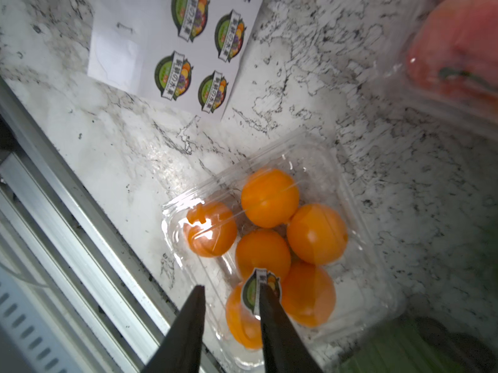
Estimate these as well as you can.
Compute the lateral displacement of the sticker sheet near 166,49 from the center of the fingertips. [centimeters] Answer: Left 4.1 cm.
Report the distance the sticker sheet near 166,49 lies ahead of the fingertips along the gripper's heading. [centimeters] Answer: Around 8.0 cm.
